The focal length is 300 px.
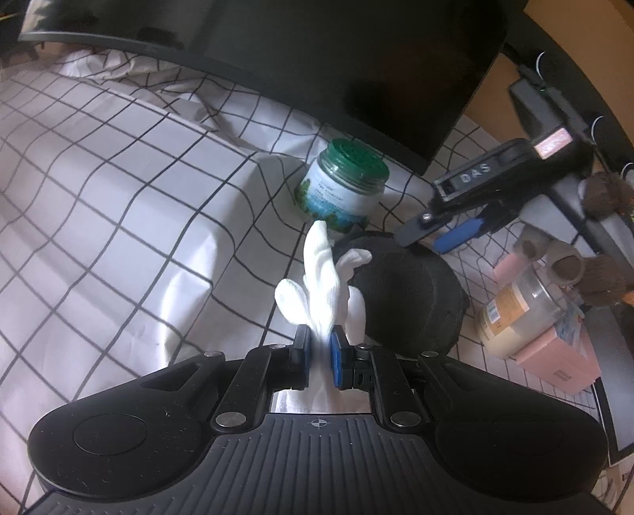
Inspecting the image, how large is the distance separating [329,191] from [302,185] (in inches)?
1.25

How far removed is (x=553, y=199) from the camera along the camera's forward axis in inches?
6.51

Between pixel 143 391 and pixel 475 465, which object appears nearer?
pixel 475 465

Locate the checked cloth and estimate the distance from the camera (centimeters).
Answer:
[119, 190], 17.2 centimeters

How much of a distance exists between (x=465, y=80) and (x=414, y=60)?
2.19 inches

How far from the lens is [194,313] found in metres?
0.164

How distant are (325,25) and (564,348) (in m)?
0.462

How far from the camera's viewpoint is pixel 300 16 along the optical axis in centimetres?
21.7

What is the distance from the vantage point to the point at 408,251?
238mm

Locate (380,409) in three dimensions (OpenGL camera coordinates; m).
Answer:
(0.015, -0.036, -0.065)

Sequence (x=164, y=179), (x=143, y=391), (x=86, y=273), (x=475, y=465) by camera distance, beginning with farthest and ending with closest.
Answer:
(x=164, y=179) → (x=86, y=273) → (x=143, y=391) → (x=475, y=465)

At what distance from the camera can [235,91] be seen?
34.7 cm

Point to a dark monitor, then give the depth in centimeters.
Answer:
(337, 60), 24.0 centimeters

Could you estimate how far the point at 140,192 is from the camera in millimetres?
177

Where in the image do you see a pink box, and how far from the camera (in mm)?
(563,357), 275 mm

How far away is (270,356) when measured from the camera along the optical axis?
94 mm

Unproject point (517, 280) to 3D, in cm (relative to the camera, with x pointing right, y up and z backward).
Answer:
(21.6, -2.0, -26.9)

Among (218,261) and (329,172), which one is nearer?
(218,261)

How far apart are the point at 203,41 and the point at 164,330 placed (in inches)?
11.76

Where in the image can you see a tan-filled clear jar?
[519, 309]

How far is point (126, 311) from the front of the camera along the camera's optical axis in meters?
0.151

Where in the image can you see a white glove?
[322,284]
